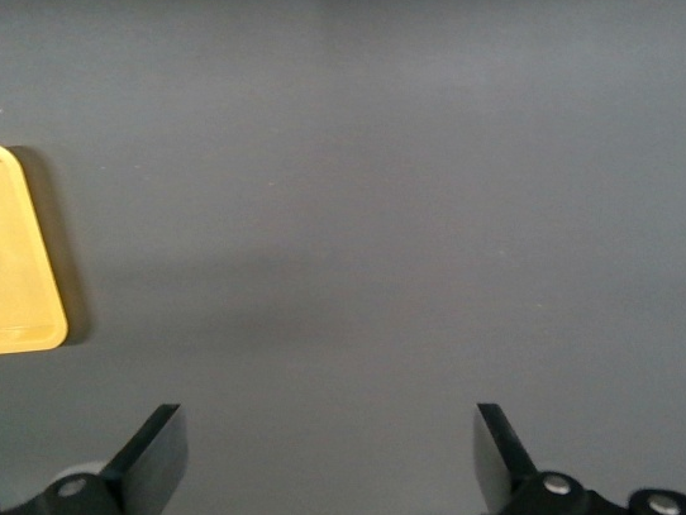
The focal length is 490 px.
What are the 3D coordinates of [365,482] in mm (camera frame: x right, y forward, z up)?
(32, 703, -322)

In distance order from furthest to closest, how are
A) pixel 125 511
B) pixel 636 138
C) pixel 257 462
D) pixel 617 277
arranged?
pixel 257 462, pixel 617 277, pixel 636 138, pixel 125 511

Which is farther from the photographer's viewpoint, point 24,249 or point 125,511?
point 24,249

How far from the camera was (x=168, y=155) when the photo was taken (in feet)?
1.936

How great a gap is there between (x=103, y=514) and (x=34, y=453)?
0.782 metres

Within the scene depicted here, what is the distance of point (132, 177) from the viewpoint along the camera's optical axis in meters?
0.600

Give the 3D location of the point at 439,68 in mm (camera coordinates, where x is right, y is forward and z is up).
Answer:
(109, 544, 212)

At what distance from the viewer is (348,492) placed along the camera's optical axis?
710 mm

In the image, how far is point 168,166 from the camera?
1.947 ft

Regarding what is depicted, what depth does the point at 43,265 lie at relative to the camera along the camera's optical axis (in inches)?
24.21

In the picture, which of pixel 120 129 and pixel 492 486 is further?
pixel 120 129

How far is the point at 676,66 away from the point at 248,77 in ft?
1.572

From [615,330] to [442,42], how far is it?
0.418 m

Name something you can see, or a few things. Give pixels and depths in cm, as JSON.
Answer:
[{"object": "tray", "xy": [8, 324], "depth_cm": 66.7}]

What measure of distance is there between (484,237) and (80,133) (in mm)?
504

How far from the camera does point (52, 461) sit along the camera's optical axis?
0.725m

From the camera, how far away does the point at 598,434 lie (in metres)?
0.659

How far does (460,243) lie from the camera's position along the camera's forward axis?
598 mm
